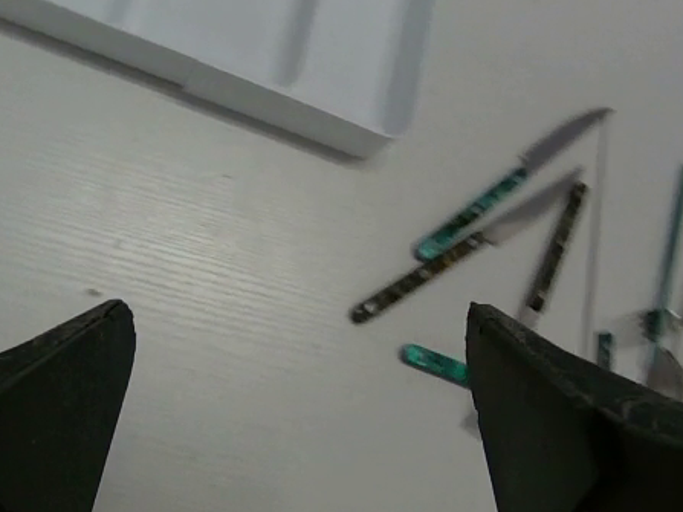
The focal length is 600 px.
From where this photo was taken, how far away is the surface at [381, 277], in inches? Maybe 15.3 in.
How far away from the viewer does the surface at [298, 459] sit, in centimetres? 35.0 cm or so.
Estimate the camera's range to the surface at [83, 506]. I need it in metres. Maybe 0.119 m.
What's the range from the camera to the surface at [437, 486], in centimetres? It's roughly 38.4 cm from the lens.
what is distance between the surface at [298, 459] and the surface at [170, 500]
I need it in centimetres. Somewhere around 7.5 cm.
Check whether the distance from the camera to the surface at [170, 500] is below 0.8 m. yes
